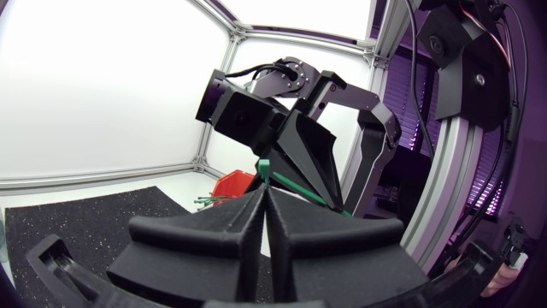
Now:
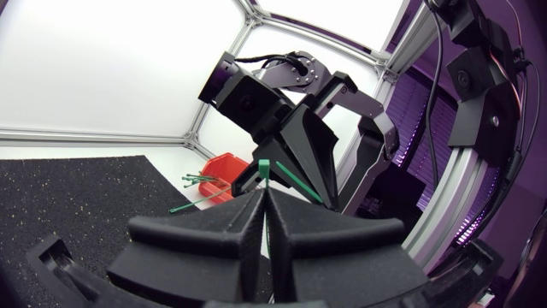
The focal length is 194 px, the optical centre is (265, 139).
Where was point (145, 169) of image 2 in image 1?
[158, 199]
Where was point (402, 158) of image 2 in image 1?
[413, 141]
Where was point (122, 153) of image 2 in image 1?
[134, 187]
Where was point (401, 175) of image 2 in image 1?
[415, 158]
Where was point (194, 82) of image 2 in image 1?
[190, 104]
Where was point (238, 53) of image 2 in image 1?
[229, 69]
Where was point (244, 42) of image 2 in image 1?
[232, 58]
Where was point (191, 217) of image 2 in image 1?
on the gripper
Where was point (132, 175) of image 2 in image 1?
[146, 207]
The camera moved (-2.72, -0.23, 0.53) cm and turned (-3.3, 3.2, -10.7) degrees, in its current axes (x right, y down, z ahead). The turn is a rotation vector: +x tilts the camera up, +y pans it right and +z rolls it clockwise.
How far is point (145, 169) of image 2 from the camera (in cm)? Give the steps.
In image 1: (158, 199)
Lens distortion: too large to triangulate
Depth by eye ~ 53.7 cm
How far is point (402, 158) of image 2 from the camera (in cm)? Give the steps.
In image 1: (413, 141)
Lens distortion: too large to triangulate
Depth by eye ~ 214.2 cm
